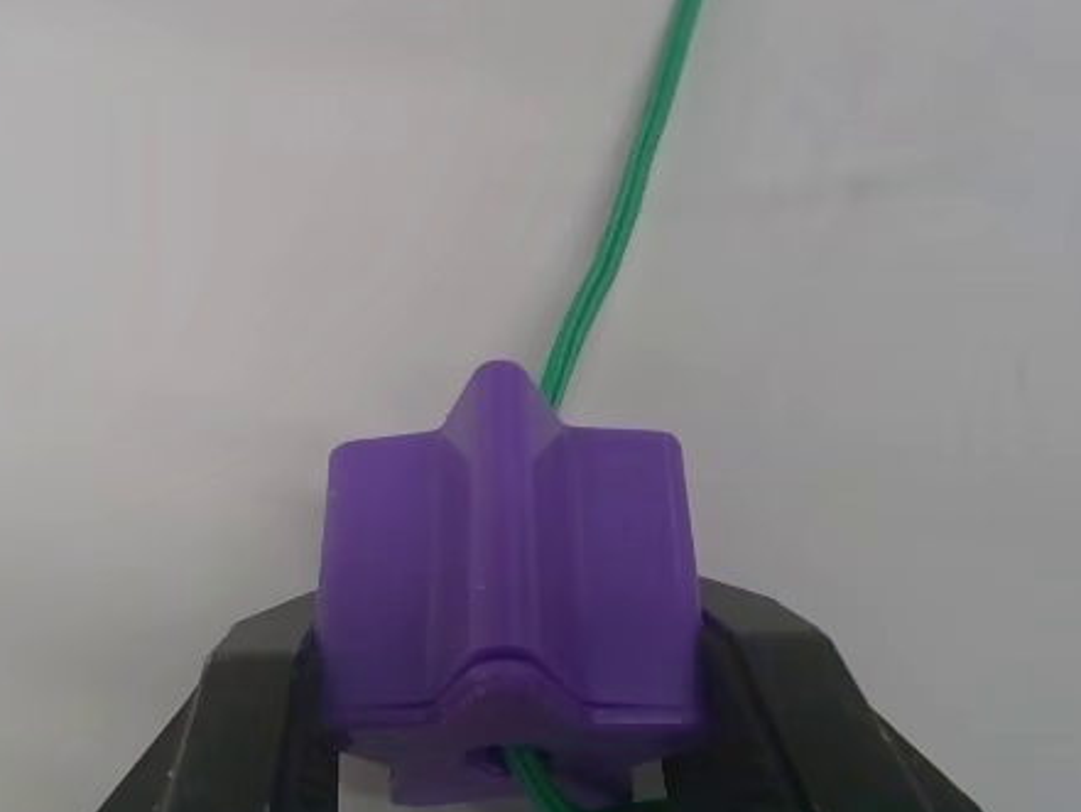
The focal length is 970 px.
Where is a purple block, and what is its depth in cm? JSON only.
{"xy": [513, 599], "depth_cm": 7.4}
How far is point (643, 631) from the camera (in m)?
0.077
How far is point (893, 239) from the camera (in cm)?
11.3
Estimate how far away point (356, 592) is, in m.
0.080
